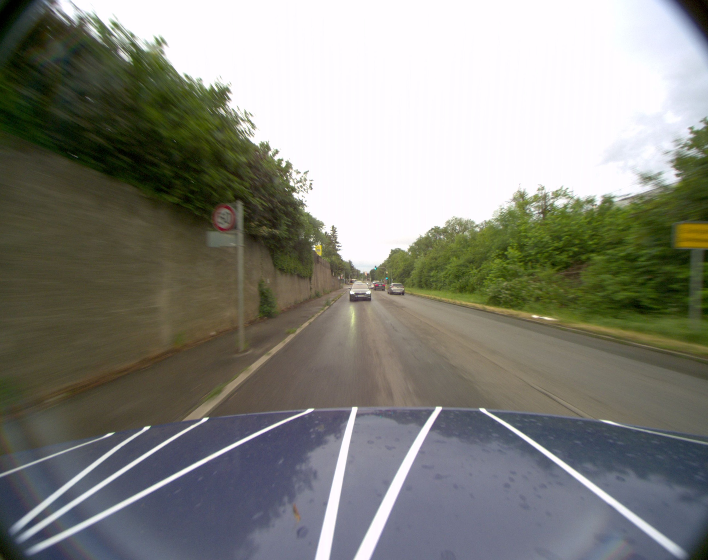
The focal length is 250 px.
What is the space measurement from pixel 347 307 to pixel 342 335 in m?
7.98

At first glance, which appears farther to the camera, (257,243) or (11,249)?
(257,243)

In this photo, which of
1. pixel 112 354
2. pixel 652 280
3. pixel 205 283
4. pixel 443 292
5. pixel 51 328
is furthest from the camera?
pixel 443 292

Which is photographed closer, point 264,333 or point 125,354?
point 125,354

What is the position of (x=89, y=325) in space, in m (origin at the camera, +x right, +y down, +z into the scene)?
(-4.04, 0.64, 3.77)

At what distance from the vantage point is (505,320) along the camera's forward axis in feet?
34.0

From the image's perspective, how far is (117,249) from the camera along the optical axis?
4.32 meters

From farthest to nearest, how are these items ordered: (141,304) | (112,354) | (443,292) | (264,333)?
1. (443,292)
2. (264,333)
3. (141,304)
4. (112,354)

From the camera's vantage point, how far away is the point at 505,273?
15847 millimetres

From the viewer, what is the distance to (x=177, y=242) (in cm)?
578

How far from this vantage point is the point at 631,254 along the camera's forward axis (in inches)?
373

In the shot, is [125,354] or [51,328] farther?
[125,354]

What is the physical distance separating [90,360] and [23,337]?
2.83ft

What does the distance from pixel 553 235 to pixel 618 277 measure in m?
8.44

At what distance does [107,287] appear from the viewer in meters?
4.10

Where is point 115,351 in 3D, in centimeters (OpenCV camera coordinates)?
(-399, 114, 414)

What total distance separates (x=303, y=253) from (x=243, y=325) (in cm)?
871

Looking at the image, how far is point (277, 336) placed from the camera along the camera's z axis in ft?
24.3

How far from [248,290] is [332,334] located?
3.84 metres

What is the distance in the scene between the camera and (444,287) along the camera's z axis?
31185 mm

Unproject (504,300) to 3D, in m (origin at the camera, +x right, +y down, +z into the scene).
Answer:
(8.66, 1.04, 14.49)

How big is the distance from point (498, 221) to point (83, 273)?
22952 millimetres

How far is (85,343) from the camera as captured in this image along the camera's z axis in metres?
3.71
